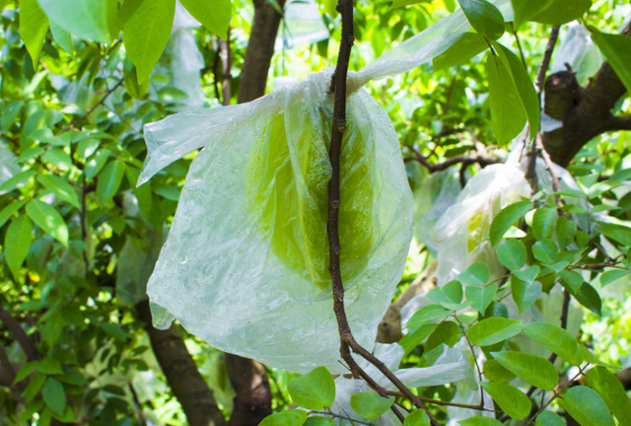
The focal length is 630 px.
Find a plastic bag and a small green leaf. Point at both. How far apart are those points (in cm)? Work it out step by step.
Plastic bag: at (476, 220), depth ~ 85.8 cm
Small green leaf: at (504, 102), depth ~ 44.3 cm
Gap in the image plane ~ 12.4 cm
Depth gap = 85.8 - 44.3 = 41.5 cm
Total distance = sqrt(gap in the image plane**2 + depth gap**2) = sqrt(12.4**2 + 41.5**2) = 43.3 cm
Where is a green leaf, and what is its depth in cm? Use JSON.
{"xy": [523, 87], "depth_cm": 40.2}
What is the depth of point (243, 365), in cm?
122.3
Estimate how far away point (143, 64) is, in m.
0.410
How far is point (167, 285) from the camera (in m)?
0.534
